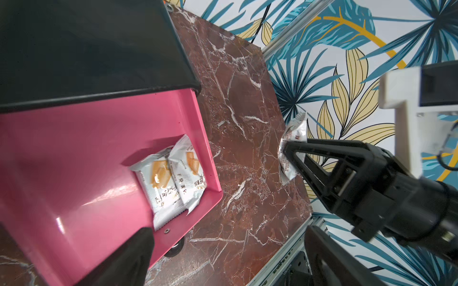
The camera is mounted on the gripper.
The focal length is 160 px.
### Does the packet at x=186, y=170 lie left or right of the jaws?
Left

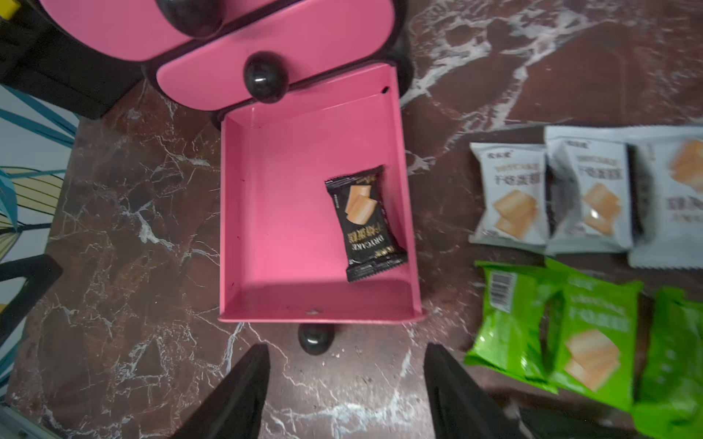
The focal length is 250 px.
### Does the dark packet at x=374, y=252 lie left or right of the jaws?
Right

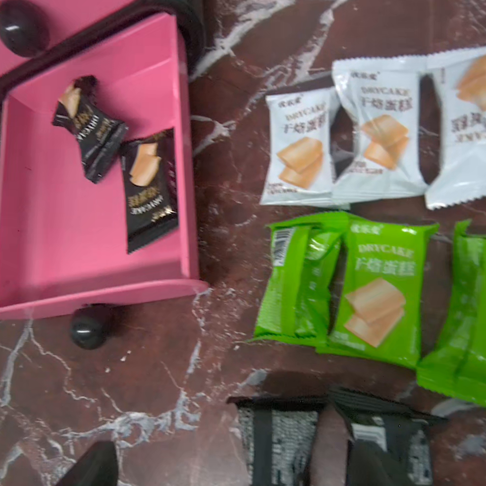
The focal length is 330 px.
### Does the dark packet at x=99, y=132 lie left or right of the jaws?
Left

